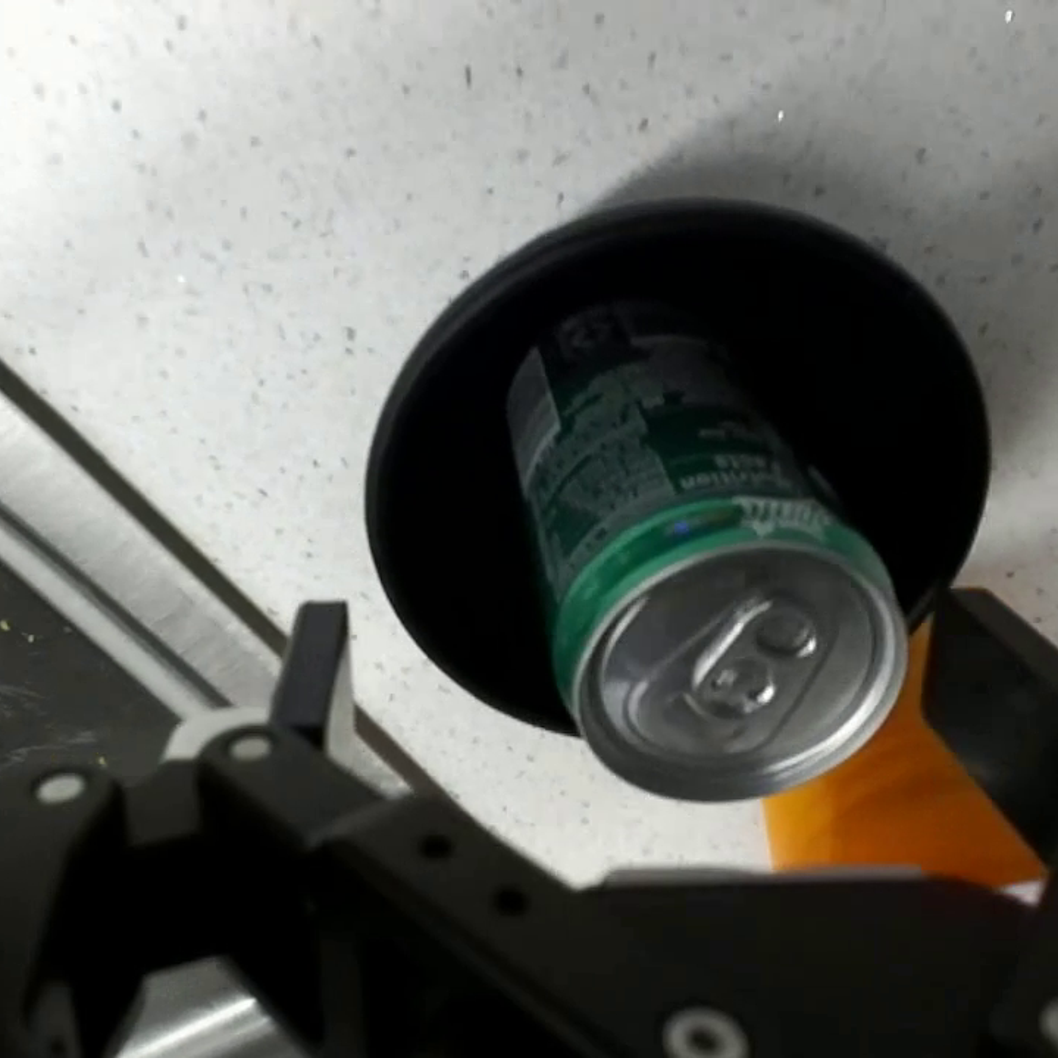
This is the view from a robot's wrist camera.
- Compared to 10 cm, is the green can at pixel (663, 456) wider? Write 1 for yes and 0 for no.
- 0
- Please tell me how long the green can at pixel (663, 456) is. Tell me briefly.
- 10.1 cm, roughly.
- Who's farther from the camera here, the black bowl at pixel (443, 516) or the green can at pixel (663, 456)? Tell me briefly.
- Looks like the black bowl.
